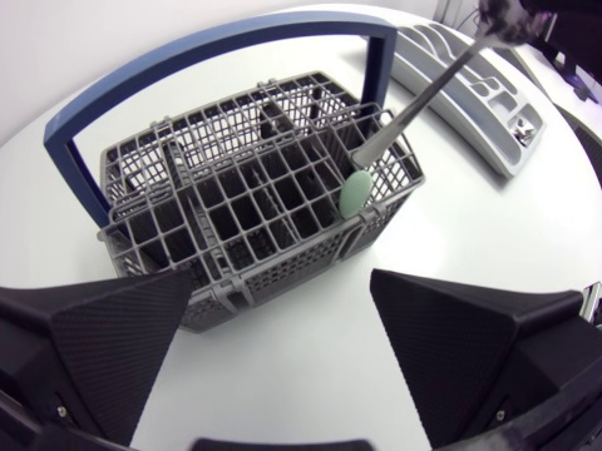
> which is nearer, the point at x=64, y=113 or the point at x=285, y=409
point at x=64, y=113
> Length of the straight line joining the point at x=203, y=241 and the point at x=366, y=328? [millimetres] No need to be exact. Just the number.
181
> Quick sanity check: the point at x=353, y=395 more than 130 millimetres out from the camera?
yes
